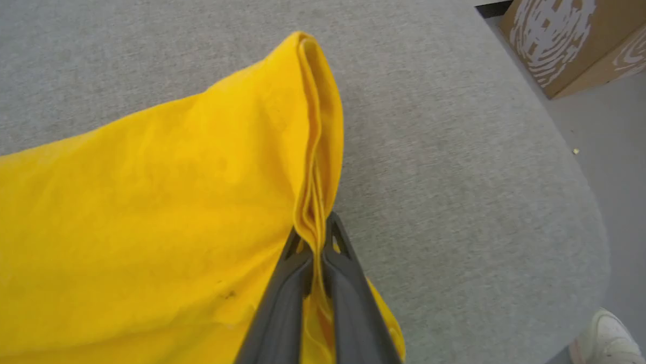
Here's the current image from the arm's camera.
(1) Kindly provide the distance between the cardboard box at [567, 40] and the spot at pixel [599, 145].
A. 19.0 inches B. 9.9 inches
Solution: B.
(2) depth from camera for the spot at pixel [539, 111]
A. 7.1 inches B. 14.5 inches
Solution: A.
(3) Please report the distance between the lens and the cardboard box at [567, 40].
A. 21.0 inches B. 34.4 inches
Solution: A.
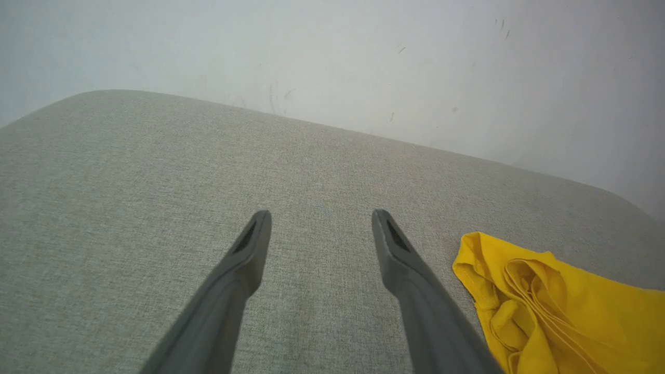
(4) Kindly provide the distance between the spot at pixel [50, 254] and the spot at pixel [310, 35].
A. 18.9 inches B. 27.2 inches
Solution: A.
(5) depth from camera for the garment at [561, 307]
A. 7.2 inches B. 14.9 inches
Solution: A.
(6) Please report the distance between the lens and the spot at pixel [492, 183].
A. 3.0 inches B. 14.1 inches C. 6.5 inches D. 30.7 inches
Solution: B.
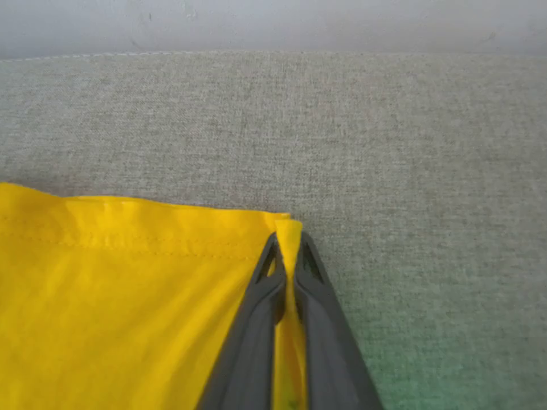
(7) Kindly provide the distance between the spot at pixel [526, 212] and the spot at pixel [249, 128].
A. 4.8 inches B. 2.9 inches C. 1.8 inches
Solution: A.
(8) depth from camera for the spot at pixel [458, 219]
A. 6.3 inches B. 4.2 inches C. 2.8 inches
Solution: B.
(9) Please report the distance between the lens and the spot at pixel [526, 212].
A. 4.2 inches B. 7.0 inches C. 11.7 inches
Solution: A.
